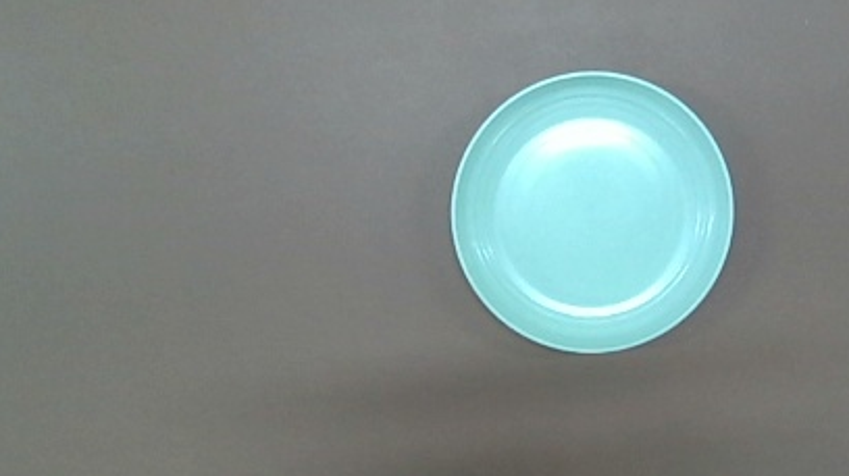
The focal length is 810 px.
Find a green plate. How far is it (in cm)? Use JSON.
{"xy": [594, 194], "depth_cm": 58.3}
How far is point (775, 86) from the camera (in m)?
0.58
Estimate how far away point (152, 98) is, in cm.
58.1
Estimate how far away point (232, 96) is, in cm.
58.1
